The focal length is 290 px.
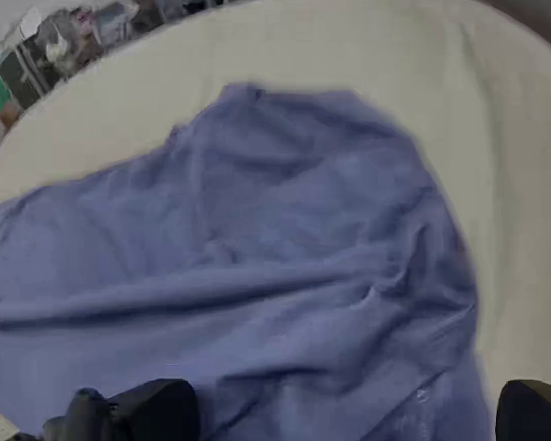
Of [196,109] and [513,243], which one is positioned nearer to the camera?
[513,243]

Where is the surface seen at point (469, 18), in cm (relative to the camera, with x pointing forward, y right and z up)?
(38.0, 33.2, 40.4)

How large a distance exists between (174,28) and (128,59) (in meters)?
0.176

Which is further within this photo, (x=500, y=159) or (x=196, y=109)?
(x=196, y=109)

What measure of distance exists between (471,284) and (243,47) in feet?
1.550

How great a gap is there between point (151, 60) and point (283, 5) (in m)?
0.318

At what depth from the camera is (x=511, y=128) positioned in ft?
0.657

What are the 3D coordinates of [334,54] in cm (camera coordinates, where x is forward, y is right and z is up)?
(34.2, 6.6, 22.2)

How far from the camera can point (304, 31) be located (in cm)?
42.1

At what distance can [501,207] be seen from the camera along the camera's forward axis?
0.541ft

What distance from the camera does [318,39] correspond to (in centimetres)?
38.5

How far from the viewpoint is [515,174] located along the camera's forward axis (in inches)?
6.92

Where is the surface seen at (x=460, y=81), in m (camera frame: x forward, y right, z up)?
(0.255, 0.194, 0.164)

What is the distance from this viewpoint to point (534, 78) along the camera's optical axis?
242mm

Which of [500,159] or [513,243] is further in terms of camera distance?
[500,159]

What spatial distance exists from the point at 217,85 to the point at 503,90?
1.146 ft

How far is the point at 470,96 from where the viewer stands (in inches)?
9.31

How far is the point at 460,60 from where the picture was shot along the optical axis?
0.928ft

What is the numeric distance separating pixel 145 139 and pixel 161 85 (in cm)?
15.3

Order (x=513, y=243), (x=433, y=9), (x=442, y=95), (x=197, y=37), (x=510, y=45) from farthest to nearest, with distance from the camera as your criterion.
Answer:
(x=197, y=37)
(x=433, y=9)
(x=510, y=45)
(x=442, y=95)
(x=513, y=243)

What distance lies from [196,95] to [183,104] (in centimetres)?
2.0

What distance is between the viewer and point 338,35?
0.384m

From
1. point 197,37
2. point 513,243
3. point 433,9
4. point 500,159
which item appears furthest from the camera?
point 197,37
